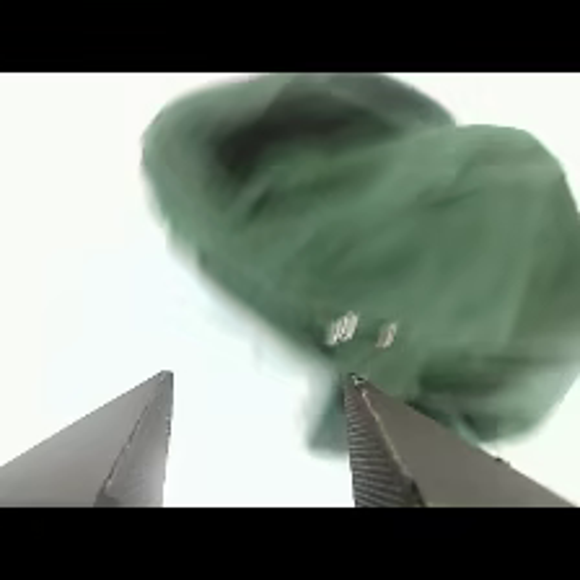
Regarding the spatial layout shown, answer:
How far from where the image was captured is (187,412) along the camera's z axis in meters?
0.330

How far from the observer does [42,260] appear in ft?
0.889

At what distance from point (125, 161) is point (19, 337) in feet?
0.299

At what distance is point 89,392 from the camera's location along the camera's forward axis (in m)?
0.297

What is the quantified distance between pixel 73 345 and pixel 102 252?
4.5 centimetres

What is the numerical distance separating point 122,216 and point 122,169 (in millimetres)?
21

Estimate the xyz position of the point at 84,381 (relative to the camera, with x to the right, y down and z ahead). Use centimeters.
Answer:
(-8.8, 3.9, 29.3)

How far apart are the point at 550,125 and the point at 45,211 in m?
0.326

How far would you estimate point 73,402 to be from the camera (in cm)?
29.5

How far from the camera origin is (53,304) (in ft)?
0.912

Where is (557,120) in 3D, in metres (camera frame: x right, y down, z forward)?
(0.192, -0.120, 0.415)

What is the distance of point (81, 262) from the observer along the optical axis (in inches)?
11.03

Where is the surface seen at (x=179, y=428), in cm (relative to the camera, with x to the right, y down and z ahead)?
(-4.8, 6.8, 33.0)

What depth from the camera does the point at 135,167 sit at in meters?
0.282

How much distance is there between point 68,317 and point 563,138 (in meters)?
0.342

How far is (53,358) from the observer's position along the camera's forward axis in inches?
11.18

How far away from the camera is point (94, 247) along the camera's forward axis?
28.1 cm
